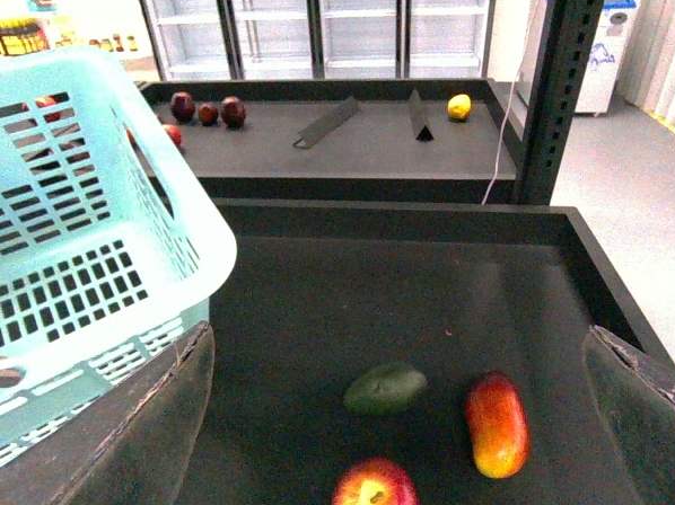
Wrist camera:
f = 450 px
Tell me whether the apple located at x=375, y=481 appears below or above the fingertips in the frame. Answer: below
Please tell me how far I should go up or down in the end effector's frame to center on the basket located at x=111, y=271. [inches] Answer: down: 7.4 inches
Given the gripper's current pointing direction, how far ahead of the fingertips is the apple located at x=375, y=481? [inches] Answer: 6.4 inches
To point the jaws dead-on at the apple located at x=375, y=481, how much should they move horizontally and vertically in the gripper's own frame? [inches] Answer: right: 0.2 inches, down: 12.6 inches
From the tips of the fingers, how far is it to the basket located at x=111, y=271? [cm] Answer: 44.6 centimetres
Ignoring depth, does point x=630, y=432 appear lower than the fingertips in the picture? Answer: yes
